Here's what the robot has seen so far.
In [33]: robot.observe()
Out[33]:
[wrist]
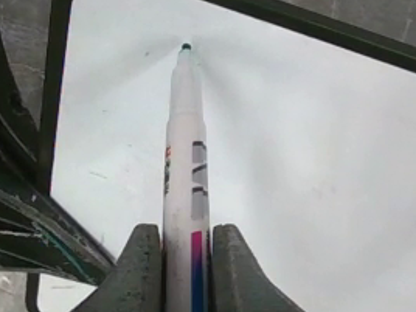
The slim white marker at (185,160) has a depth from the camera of 147 millimeters.
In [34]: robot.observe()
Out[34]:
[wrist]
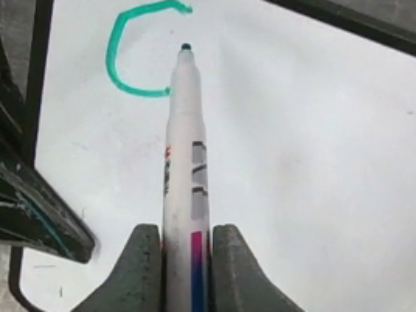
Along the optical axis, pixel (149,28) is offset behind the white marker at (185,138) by 64 millimeters.
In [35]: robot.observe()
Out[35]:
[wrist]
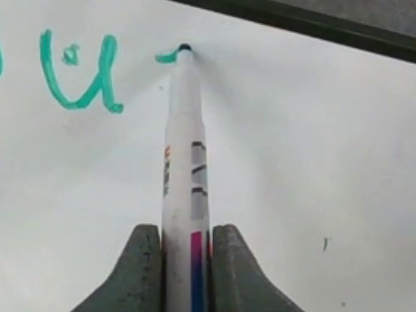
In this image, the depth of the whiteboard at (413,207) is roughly 215 millimeters.
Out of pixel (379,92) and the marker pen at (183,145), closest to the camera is the marker pen at (183,145).
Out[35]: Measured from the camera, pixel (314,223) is 230 millimeters away.
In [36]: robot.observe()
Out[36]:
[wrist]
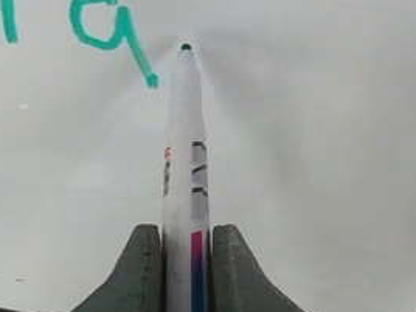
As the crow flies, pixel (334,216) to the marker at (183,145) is 104 millimeters.
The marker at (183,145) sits 157 millimeters from the camera.
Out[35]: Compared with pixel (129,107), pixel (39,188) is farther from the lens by 36 millimeters.
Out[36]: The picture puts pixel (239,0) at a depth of 188 millimeters.
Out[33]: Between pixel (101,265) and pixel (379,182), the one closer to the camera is pixel (379,182).
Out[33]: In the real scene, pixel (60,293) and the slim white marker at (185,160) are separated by 184 millimeters, point to point.
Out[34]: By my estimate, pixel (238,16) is 206 millimeters from the camera.
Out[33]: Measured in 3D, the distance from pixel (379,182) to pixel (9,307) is 221 millimeters.
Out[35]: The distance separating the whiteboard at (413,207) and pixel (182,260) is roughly 114 millimeters.
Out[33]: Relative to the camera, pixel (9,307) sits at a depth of 353 millimeters.
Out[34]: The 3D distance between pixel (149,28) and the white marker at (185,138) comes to 75 millimeters.
